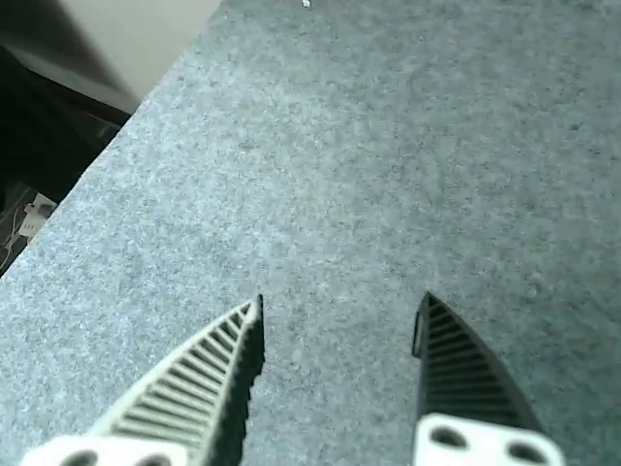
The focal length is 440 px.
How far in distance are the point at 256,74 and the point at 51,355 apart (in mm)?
279

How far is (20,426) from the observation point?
12.08 inches

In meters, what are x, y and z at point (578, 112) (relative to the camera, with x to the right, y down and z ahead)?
(0.189, -0.087, 0.309)

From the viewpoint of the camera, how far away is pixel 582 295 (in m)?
0.260

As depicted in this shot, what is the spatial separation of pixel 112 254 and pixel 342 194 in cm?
18.6

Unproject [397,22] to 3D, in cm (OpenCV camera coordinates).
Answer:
(7.5, -18.2, 37.6)

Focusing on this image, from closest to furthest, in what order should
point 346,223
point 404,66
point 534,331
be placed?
point 534,331 < point 346,223 < point 404,66

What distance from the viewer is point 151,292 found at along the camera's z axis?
1.061ft

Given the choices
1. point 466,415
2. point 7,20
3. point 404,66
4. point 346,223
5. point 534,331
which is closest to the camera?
point 466,415

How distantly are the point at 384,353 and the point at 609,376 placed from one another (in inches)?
4.84

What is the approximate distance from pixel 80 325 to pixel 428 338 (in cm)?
29.7

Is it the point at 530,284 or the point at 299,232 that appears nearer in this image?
the point at 530,284

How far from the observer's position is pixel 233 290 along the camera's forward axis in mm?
309

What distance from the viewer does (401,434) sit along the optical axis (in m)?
0.251

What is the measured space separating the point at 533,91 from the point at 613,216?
108 millimetres

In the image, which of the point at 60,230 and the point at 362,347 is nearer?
the point at 362,347

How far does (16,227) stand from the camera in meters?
1.289

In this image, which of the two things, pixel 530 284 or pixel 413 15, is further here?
pixel 413 15

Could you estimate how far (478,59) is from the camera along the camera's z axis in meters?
0.344

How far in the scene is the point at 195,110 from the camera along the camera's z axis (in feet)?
1.266

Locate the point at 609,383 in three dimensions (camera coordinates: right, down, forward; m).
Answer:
(0.165, 0.081, 0.240)

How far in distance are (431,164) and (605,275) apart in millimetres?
128

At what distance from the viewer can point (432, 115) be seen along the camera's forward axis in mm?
333
